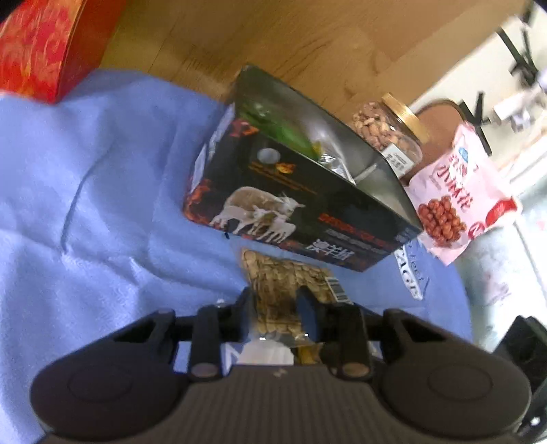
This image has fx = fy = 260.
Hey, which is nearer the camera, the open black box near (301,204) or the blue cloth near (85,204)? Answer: The blue cloth sits closer.
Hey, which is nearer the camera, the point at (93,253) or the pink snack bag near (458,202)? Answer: The point at (93,253) sits closer.
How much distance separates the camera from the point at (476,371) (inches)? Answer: It's roughly 1.8 in from the lens.
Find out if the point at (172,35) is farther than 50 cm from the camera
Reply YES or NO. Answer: NO
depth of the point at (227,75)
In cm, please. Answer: 27.4 cm or so.
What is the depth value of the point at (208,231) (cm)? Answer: I'd estimate 17.3 cm.
